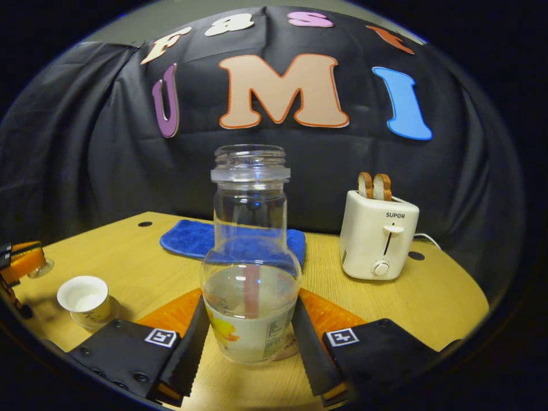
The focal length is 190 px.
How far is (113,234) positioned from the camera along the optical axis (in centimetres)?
41.1

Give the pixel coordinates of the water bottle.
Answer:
[250,274]

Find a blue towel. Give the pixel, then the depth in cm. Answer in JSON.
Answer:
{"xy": [196, 240], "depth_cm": 37.8}

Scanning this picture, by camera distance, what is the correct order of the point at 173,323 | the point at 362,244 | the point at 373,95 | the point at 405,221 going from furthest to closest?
1. the point at 373,95
2. the point at 362,244
3. the point at 405,221
4. the point at 173,323

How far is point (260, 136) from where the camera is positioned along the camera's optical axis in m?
0.475

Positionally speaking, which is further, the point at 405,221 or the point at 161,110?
the point at 161,110

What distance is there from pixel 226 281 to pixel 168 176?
65.0cm

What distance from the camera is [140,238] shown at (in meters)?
0.419

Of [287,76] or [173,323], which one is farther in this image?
[287,76]

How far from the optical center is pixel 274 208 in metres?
0.092

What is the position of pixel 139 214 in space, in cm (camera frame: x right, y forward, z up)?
(-60.9, 66.2, -4.5)

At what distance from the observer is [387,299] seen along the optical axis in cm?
21.5

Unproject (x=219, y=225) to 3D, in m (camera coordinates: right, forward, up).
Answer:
(-0.029, 0.093, -0.012)

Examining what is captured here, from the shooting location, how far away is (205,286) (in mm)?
91

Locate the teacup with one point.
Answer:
[84,297]

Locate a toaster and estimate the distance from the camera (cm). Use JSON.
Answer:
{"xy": [378, 240], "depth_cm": 25.7}

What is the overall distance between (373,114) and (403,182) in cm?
22.5

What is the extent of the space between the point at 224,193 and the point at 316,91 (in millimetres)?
487

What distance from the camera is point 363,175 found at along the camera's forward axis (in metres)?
0.332

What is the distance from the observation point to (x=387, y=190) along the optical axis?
1.024 feet

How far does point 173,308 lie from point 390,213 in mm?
300
